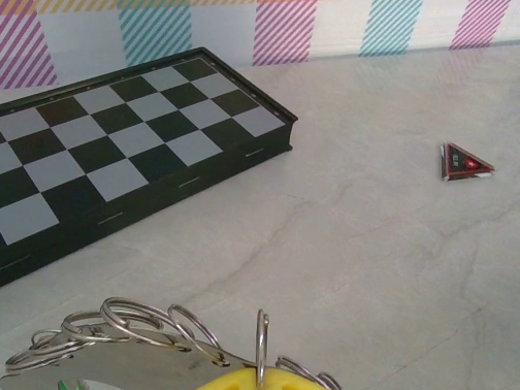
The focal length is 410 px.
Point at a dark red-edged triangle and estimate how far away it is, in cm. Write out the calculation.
Location: (460, 165)
Edge pixels: (442, 161), (486, 161)
Apparent size = 486 - 442 = 44 px
True size: about 5.3 cm
Depth = focal length * true size / apparent size = 410 * 5.3 / 44 = 49.4 cm
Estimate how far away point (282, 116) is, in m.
0.434
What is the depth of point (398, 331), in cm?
32.9
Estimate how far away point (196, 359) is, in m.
0.112
